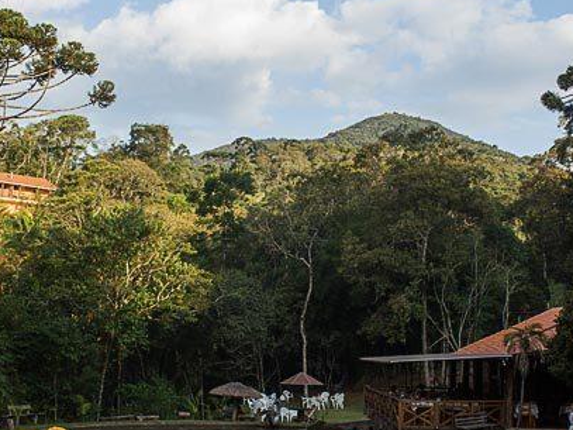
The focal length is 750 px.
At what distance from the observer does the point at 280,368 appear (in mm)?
39870

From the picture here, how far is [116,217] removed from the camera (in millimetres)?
29547

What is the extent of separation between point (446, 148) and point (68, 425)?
33.5 meters

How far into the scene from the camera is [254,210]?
127ft

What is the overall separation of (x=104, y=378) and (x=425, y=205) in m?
15.2

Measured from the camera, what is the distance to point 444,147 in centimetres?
4996

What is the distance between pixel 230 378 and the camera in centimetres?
3655

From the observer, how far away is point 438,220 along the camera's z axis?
3241cm

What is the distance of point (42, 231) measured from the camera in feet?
101

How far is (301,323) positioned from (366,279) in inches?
180

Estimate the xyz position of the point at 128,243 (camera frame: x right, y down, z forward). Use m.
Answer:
(-6.11, 1.09, 29.02)

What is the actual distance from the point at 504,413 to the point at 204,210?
25.8 m

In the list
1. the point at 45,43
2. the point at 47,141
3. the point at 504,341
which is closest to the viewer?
the point at 504,341

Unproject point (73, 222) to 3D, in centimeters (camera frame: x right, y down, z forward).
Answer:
(-920, 31, 3250)

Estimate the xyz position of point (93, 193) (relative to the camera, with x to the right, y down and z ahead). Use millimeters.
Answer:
(-8868, -968, 34513)

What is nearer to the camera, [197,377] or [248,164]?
[197,377]

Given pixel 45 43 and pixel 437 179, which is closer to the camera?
pixel 45 43

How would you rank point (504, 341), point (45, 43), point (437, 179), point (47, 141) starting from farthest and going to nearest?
point (47, 141) → point (437, 179) → point (45, 43) → point (504, 341)

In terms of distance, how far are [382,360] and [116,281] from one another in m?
12.3

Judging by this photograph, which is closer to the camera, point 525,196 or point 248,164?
point 525,196

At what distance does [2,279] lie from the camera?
1217 inches

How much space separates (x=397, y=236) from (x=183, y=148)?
47.1 metres

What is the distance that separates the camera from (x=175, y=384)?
3647 cm
